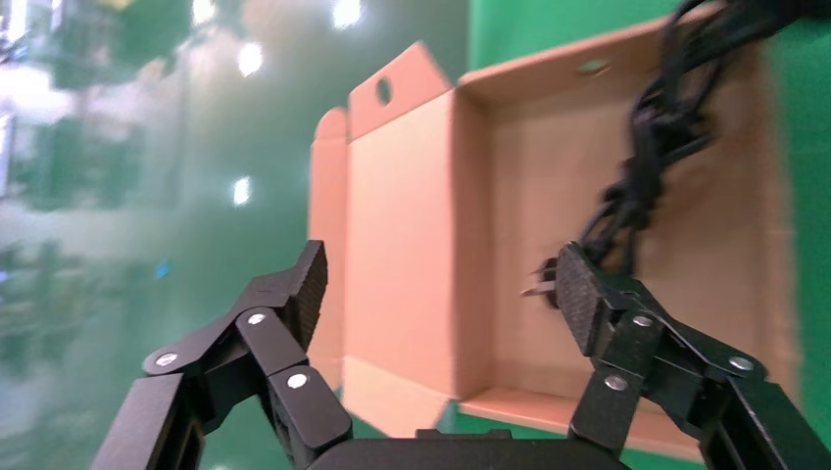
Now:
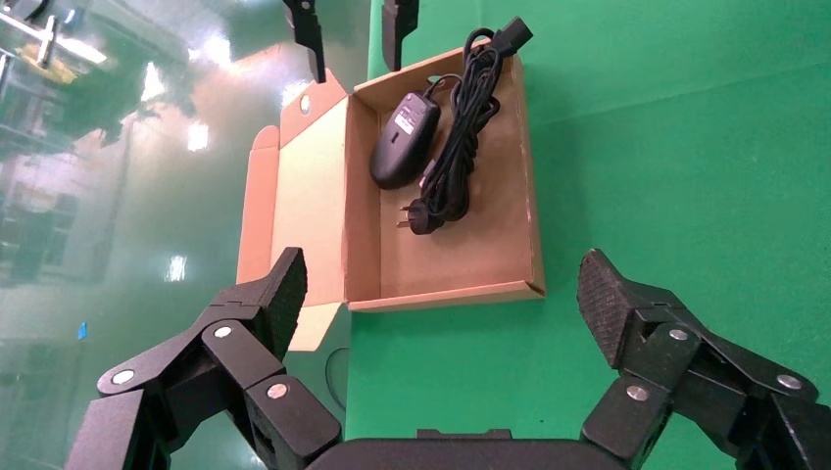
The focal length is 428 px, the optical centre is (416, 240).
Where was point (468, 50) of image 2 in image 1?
[677, 26]
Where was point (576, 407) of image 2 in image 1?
out of view
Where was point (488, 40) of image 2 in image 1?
[725, 8]
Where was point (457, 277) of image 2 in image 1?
hidden
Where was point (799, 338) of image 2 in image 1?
out of view
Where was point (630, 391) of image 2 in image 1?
on the gripper
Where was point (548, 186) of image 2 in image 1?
[788, 262]
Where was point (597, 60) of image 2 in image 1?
out of view
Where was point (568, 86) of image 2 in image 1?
out of view
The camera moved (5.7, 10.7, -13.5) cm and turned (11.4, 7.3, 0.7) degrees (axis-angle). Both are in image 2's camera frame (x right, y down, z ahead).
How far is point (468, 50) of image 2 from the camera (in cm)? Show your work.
In image 1: (677, 26)
Lens distortion: small
Corrected for the turn = (677, 26) rotated by (-11.4, -7.3, -0.7) degrees = (590, 131)
Shift in x = 590 − 468 = 122 px
Pixels from centre = 590 − 416 = 174 px
Depth = (focal length × move right − pixels from centre × move ahead) / shift = (428 × 5.7 − 174 × (-13.5)) / 122 = (2439.6 − (-2349)) / 122 = 4788.6 / 122 = 39.3 cm
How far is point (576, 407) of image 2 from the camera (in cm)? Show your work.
In image 1: out of view, so can't triangulate
Depth ≈ 33.8 cm
